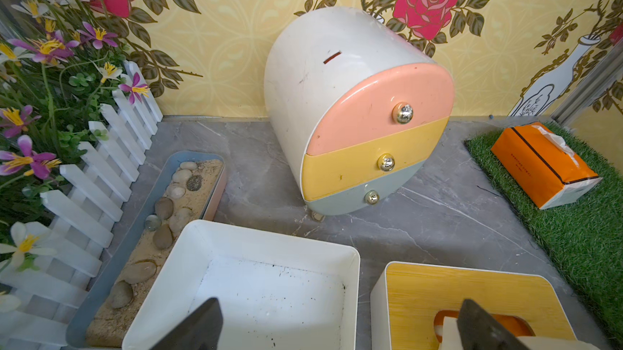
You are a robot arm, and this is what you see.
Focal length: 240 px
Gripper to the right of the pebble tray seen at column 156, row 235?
yes
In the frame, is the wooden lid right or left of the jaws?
right
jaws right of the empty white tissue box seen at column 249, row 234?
yes
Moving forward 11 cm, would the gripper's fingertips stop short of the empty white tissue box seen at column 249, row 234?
yes
